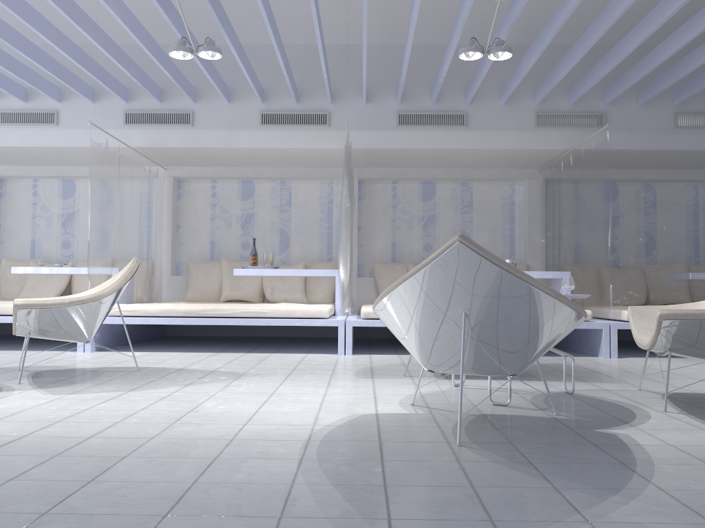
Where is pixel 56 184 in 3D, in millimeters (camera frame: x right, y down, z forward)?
(-3633, -975, 7483)

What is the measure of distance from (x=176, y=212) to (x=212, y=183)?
551 mm

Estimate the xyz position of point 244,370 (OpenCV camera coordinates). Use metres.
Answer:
(-0.73, 0.72, 4.09)

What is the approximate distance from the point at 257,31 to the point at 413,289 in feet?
14.7

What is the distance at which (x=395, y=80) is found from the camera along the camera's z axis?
20.5 feet

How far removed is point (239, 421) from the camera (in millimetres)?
2511

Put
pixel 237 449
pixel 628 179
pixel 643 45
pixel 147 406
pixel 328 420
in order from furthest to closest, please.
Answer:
pixel 628 179 > pixel 643 45 > pixel 147 406 > pixel 328 420 > pixel 237 449

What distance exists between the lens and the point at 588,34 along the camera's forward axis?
4726 millimetres

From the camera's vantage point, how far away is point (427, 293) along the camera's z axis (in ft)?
7.67

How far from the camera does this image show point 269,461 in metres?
1.93

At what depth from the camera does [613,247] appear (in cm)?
733

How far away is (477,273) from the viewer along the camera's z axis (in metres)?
2.23

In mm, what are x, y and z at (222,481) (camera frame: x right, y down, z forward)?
(-367, 616, 1725)

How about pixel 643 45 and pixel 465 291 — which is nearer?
pixel 465 291

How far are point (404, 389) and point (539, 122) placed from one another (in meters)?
3.88

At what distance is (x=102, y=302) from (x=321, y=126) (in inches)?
129

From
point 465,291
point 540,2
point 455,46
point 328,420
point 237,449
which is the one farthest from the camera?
point 540,2

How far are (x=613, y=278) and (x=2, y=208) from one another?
7329mm

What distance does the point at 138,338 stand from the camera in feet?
20.6

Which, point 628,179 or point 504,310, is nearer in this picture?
point 504,310

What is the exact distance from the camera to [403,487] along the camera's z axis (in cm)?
169

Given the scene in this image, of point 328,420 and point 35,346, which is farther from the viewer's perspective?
point 35,346

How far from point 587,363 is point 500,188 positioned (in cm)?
316
